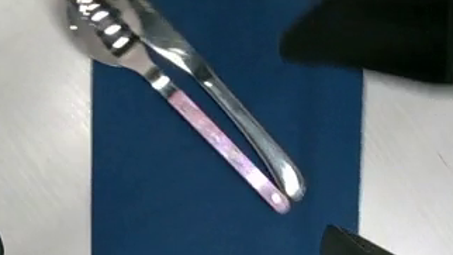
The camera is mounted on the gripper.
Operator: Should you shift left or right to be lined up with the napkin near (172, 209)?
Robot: Right
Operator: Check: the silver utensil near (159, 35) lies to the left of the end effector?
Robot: Nope
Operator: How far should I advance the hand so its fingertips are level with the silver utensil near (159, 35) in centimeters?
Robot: 22.6 centimeters
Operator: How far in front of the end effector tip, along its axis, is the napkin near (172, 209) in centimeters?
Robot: 14.8 centimeters
